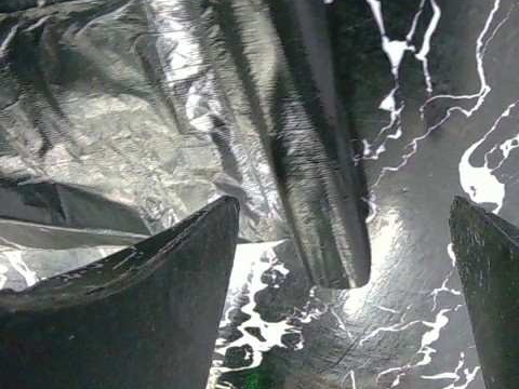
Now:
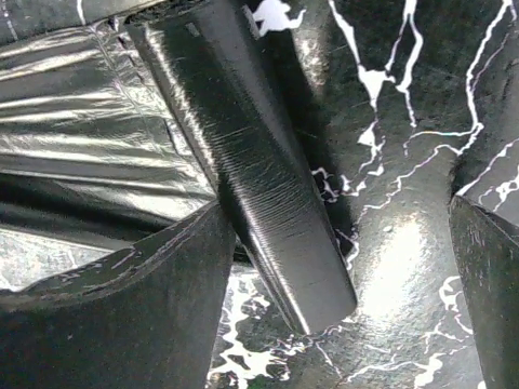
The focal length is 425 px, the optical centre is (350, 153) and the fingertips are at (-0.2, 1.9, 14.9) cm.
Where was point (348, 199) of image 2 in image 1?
[368, 162]
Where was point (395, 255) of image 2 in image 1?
[408, 215]
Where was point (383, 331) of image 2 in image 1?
[394, 291]
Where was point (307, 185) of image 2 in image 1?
[345, 152]
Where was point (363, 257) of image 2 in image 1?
[380, 219]
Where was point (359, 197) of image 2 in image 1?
[378, 160]
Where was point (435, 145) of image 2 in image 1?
[447, 108]
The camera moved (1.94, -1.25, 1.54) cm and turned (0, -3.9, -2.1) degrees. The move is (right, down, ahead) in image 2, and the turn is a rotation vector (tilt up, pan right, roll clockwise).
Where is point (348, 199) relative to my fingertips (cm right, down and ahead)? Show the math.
Same point in image 1: (368, 162)
Lens distortion: small
Without the rotation = (368, 162) rotated by (0, 3.9, 2.1) degrees = (397, 163)
Shift in x = 397 - 348 = 49 px
Pixels from centre = 397 - 350 = 47 px
Depth = (focal length * move right - pixels from centre * move ahead) / shift = (425 * 1.94 - 47 * 1.54) / 49 = (824.5 - 72.38) / 49 = 752.12 / 49 = 15.3 cm
Right of the camera = (x - centre x) * depth / focal length = (348 - 350) * 15.3 / 425 = -0.1 cm
Down from the camera = (y - centre y) * depth / focal length = (199 - 153) * 15.3 / 425 = 1.7 cm
From the fingertips = (right, down, depth) - fingertips = (-0.1, 1.7, 15.3) - (-0.2, 1.9, 14.9) = (0.1, -0.2, 0.4) cm
Between the fingers? yes
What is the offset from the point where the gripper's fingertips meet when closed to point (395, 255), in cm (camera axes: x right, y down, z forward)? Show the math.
Same point in image 1: (408, 215)
Lens distortion: small
Without the rotation = (408, 215) rotated by (0, 3.9, 2.1) degrees = (435, 218)
Shift in x = 435 - 395 = 40 px
Pixels from centre = 435 - 350 = 85 px
Depth = (focal length * move right - pixels from centre * move ahead) / shift = (425 * 1.94 - 85 * 1.54) / 40 = (824.5 - 130.9) / 40 = 693.6 / 40 = 17.3 cm
Right of the camera = (x - centre x) * depth / focal length = (395 - 350) * 17.3 / 425 = 1.8 cm
Down from the camera = (y - centre y) * depth / focal length = (255 - 153) * 17.3 / 425 = 4.2 cm
From the fingertips = (right, down, depth) - fingertips = (1.8, 4.2, 17.3) - (-0.2, 1.9, 14.9) = (2.0, 2.3, 2.4) cm
Between the fingers? no
